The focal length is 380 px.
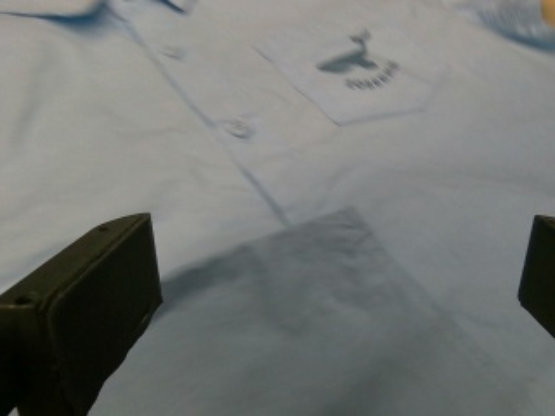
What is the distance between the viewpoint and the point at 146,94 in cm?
21.2

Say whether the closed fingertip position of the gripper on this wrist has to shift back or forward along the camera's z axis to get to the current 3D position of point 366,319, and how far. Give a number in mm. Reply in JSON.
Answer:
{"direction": "forward", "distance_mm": 28}

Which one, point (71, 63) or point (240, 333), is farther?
point (71, 63)

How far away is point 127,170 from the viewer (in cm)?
18.2

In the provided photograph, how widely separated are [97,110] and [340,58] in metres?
0.141

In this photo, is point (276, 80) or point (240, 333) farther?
point (276, 80)

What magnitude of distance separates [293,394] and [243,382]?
1.8cm

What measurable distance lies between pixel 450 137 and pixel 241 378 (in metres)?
0.153

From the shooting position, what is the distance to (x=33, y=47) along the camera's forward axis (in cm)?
23.5

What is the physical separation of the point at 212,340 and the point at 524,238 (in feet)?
0.455

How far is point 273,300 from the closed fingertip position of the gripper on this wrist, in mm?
47

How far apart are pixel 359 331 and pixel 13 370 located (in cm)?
10.7

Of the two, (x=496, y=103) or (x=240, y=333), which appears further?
(x=496, y=103)

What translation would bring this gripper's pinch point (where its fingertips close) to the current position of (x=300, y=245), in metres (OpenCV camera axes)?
(-0.008, 0.008, 0.046)

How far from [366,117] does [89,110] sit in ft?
0.483

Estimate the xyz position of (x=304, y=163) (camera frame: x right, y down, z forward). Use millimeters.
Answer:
(13, -21, 182)

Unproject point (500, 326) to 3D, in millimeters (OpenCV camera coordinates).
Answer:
(86, 46, 137)

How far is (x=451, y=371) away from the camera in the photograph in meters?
0.129

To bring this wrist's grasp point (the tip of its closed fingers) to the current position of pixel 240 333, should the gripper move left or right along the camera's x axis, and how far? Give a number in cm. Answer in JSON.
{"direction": "left", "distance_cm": 3.1}

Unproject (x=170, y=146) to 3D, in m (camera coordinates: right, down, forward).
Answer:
(-0.052, -0.030, 0.190)

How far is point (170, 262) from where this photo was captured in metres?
0.155

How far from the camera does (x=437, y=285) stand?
5.79 inches

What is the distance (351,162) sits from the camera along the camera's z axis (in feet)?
0.599

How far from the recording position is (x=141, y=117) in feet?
0.662

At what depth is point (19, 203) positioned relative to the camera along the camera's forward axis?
0.173 metres
